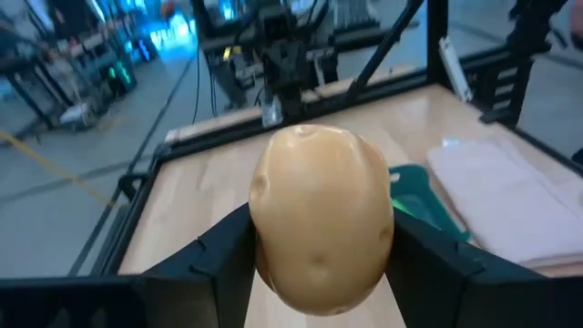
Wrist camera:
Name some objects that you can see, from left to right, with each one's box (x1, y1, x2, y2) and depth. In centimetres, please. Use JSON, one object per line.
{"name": "green plastic tray", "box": [389, 165, 471, 241], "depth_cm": 44.4}
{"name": "white folded cloth", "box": [428, 141, 583, 268], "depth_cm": 38.0}

